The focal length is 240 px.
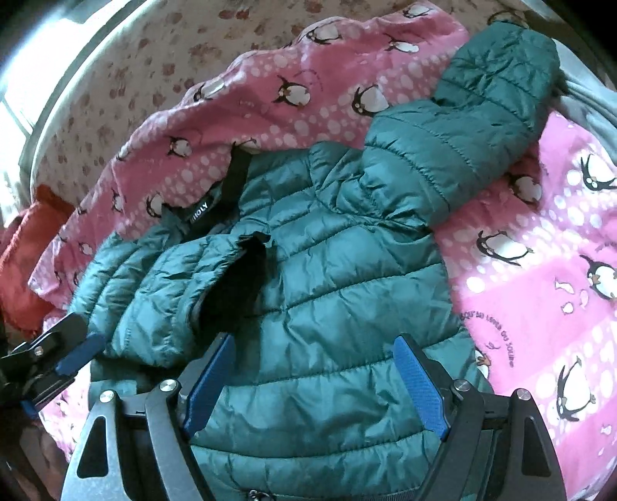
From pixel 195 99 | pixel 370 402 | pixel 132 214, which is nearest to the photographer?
pixel 370 402

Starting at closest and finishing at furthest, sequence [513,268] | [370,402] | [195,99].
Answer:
[370,402]
[513,268]
[195,99]

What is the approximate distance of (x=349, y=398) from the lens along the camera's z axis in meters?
0.111

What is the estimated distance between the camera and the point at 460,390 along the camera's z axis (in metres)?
0.065

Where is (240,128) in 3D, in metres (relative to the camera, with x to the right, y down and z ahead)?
(-0.096, -0.199, 0.272)

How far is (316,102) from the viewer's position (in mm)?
254

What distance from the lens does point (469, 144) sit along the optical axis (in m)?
0.144

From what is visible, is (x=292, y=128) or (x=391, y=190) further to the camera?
(x=292, y=128)

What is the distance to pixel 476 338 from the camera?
0.404ft

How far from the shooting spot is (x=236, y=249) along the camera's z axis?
17.3 cm

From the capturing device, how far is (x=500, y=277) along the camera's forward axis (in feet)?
0.466

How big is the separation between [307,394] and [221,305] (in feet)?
0.324

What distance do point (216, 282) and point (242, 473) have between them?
0.130 metres

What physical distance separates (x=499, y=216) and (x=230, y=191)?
31.4 centimetres

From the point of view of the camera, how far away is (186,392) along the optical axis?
0.067 metres

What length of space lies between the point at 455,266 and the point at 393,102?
0.233m

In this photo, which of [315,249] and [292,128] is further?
[292,128]

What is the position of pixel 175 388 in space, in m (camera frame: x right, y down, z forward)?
(-0.048, 0.041, 0.067)

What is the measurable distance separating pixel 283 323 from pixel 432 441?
11.4cm

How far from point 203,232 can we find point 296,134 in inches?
7.07

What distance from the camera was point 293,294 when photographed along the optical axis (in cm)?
16.4

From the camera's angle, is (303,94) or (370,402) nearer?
(370,402)

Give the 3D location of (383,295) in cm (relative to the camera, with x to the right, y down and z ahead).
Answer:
(4.2, 1.3, 13.5)
